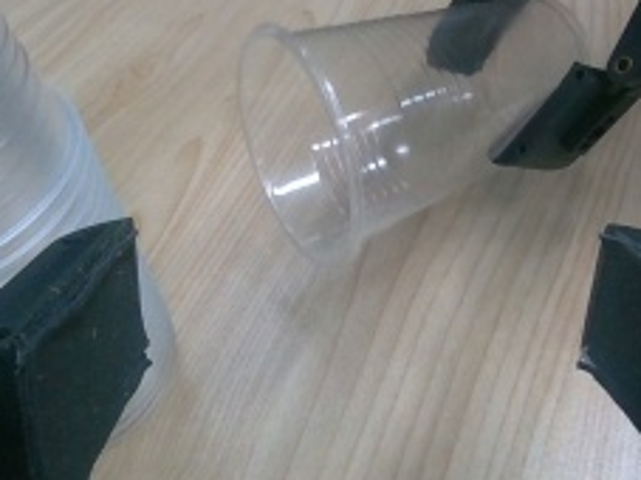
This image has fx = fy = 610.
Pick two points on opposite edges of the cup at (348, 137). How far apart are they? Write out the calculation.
Physical size ≈ 8.7 cm
Edge pixels: (250, 149), (525, 118)
Size in the image = √((525 - 250)² + (149 - 118)²) = 277 px
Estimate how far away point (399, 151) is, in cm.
16.2
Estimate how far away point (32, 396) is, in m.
0.067
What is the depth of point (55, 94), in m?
0.142
